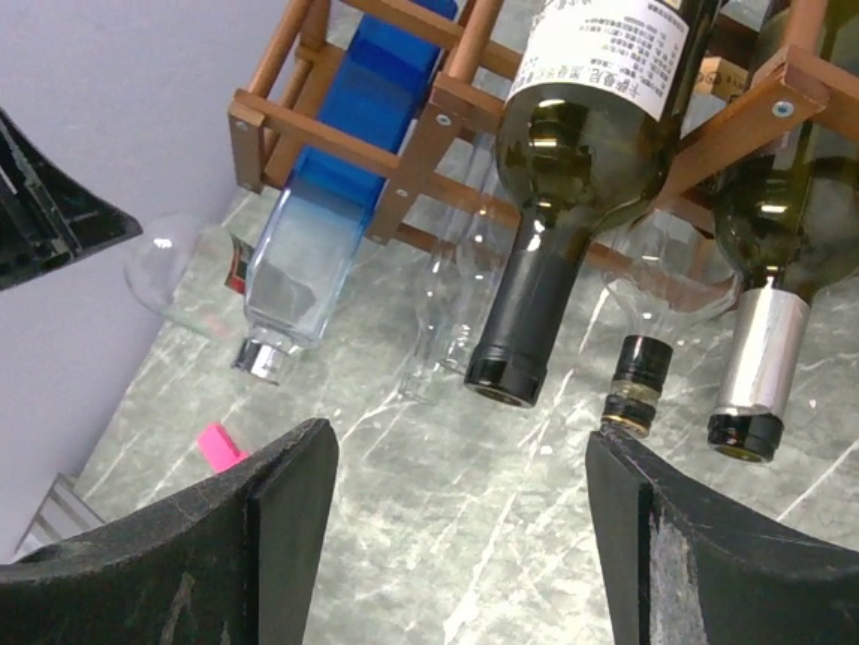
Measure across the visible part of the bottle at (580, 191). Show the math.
Actual span ≈ 6.1 cm
Edge pixels: (498, 166), (643, 211)
Span in pixels = √((643 − 498)² + (211 − 166)²) = 152 px
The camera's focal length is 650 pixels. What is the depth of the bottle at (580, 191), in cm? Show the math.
Depth = focal length × actual span / span in pixels = 650 × 6.1 / 152 = 26.1 cm
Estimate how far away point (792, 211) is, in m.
0.273
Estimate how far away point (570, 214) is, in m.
0.255
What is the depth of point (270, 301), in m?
0.418
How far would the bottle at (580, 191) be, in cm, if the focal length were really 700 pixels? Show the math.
Depth = focal length × actual span / span in pixels = 700 × 6.1 / 152 = 28.1 cm
